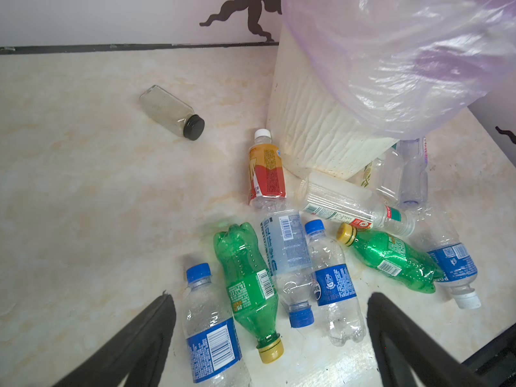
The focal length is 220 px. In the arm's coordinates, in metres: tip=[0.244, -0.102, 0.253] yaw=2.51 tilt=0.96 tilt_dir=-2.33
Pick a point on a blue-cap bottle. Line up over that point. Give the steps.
Blue-cap bottle: pixel (213, 344)
Spot straight below the gripper: (241, 307)
Gap right in the picture ≈ -0.029 m
Gap up in the picture ≈ -0.033 m
Picture right, in the arm's axes = (cos(yaw), sin(yaw)) = (cos(2.51), sin(2.51)) = (-0.807, 0.590)
Picture up, in the arm's axes = (-sin(yaw), cos(yaw)) = (-0.590, -0.807)
Move = gap right × picture right + gap up × picture up = -0.029 × (-0.807, 0.590) + (-0.033) × (-0.590, -0.807) = (0.043, 0.010) m
New position = tip + move = (0.244, -0.102) + (0.043, 0.010) = (0.287, -0.092) m
Length of the move = √(0.043² + 0.010²) = 0.044 m
Lined up to begin with (within 0.02 m)? 0.044 ≥ 0.02, so no
